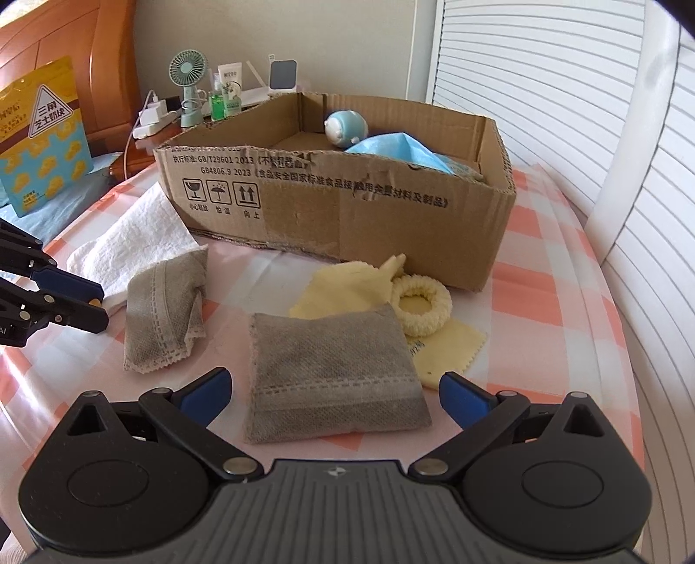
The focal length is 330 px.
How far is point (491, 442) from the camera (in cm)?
6.8
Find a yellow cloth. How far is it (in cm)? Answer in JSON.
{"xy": [348, 286], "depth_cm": 17.4}
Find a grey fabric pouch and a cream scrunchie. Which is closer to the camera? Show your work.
Grey fabric pouch: at (334, 375), depth ≈ 14.0 cm
Cream scrunchie: at (416, 326), depth ≈ 17.5 cm
Depths: 14.0 < 17.5
Closer: grey fabric pouch
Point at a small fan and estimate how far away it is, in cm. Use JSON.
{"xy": [186, 67], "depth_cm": 58.1}
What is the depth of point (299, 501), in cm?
5.1
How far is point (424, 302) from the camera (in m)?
0.195
